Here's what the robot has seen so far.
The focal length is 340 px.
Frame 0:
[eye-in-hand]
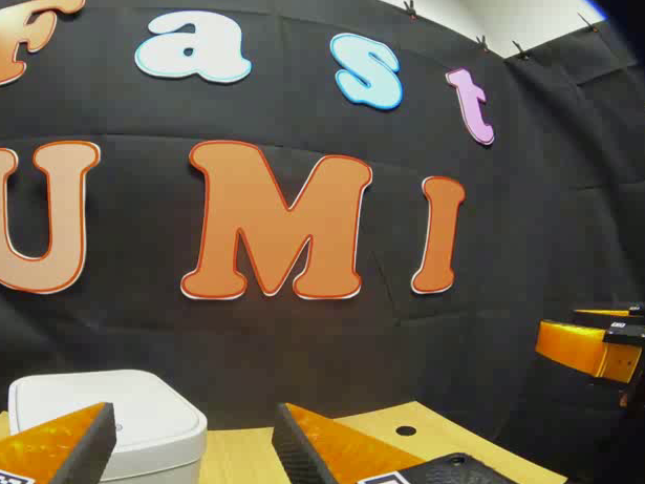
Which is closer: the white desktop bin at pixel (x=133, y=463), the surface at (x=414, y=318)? the white desktop bin at pixel (x=133, y=463)
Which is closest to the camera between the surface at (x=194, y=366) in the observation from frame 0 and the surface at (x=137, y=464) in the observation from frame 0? the surface at (x=137, y=464) in the observation from frame 0
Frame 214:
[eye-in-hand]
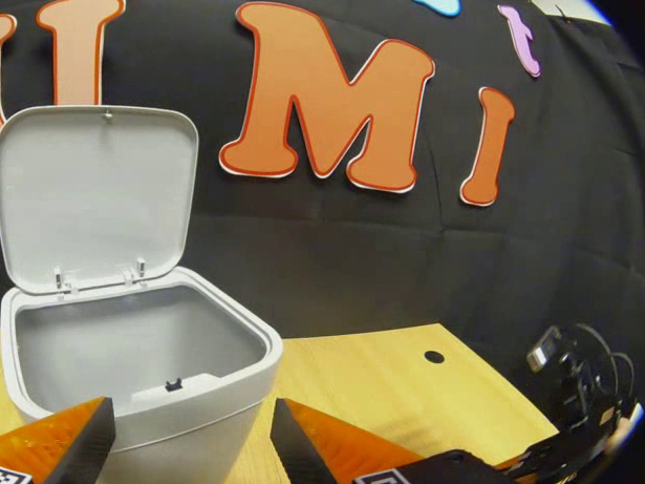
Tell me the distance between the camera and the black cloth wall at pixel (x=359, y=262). 28.0 inches
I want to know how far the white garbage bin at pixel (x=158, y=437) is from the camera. 7.3 inches
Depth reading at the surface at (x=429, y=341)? 35.2 inches
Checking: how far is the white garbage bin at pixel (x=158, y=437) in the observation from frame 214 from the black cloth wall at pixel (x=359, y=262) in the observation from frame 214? 22.4 inches
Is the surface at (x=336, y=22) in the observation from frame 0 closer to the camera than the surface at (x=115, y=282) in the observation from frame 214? no
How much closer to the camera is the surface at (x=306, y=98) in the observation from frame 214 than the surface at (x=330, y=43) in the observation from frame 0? 9.7 inches
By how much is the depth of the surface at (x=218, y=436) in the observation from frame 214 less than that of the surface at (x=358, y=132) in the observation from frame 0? 19.1 inches
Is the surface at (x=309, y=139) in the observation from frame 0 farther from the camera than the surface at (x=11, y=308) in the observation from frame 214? yes
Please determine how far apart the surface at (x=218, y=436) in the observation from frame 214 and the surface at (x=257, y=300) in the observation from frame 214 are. 16.6 inches
